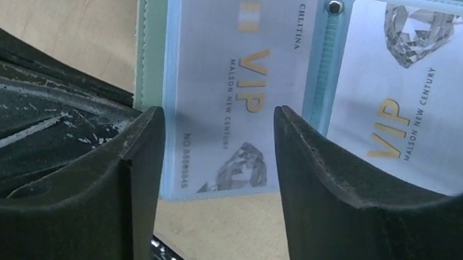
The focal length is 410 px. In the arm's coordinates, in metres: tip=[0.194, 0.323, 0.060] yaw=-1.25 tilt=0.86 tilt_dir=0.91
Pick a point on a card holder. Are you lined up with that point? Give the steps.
Card holder: at (219, 14)
Where the gripper would land, going straight down: (223, 111)
Error right in the picture ≈ 0.002 m
Error up in the picture ≈ 0.036 m
Picture right, in the arm's axes = (cos(yaw), sin(yaw)) = (cos(-1.25), sin(-1.25)) = (0.315, -0.949)
Picture up, in the arm's axes = (-sin(yaw), cos(yaw)) = (0.949, 0.315)
Move = error right × picture right + error up × picture up = 0.002 × (0.315, -0.949) + 0.036 × (0.949, 0.315) = (0.035, 0.009) m
New position = tip + move = (0.194, 0.323) + (0.035, 0.009) = (0.229, 0.332) m
Length of the move = √(0.035² + 0.009²) = 0.036 m
Lined up (within 0.02 m)? 0.036 ≥ 0.02, so no
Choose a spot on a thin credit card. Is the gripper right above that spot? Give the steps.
Thin credit card: at (238, 75)
Where the gripper would land, going straight down: (223, 111)
Error right in the picture ≈ 0.004 m
Error up in the picture ≈ 0.013 m
Picture right, in the arm's axes = (cos(yaw), sin(yaw)) = (cos(-1.25), sin(-1.25)) = (0.315, -0.949)
Picture up, in the arm's axes = (-sin(yaw), cos(yaw)) = (0.949, 0.315)
Move = error right × picture right + error up × picture up = 0.004 × (0.315, -0.949) + 0.013 × (0.949, 0.315) = (0.014, 0.000) m
New position = tip + move = (0.194, 0.323) + (0.014, 0.000) = (0.208, 0.323) m
Length of the move = √(0.014² + 0.000²) = 0.014 m
Lined up (within 0.02 m)? 0.014 < 0.02, so yes
